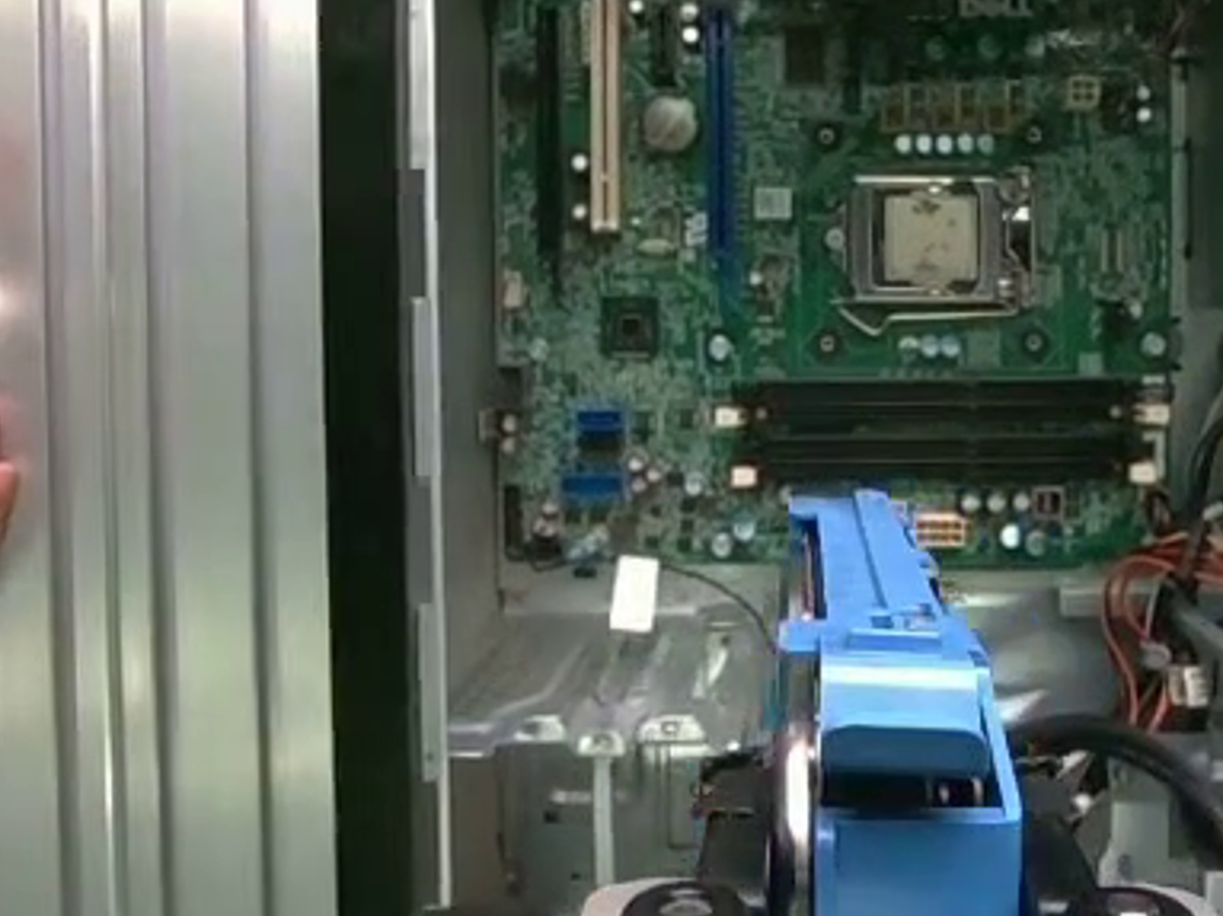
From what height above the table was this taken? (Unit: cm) ~47.4 centimeters
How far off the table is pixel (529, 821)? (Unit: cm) ~0.0 centimeters
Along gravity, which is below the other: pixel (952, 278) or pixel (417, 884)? pixel (952, 278)
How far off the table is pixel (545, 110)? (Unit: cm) ~2.0 centimeters
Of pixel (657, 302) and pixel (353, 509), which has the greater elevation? pixel (353, 509)
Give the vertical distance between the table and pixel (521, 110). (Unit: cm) ~1.6 centimeters
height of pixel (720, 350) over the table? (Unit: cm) ~1.6 centimeters
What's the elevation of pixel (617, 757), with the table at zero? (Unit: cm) ~15.2 centimeters
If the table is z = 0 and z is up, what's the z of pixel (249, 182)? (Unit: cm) ~0.0 centimeters
